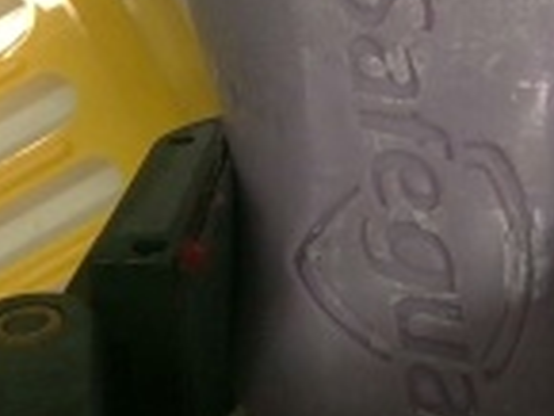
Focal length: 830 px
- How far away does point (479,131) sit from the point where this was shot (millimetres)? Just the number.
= 67
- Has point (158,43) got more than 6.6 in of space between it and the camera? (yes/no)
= no
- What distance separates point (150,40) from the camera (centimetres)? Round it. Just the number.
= 12
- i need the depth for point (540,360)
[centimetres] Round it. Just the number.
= 7
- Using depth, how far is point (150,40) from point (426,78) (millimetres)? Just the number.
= 67
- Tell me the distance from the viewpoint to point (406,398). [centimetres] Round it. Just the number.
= 7
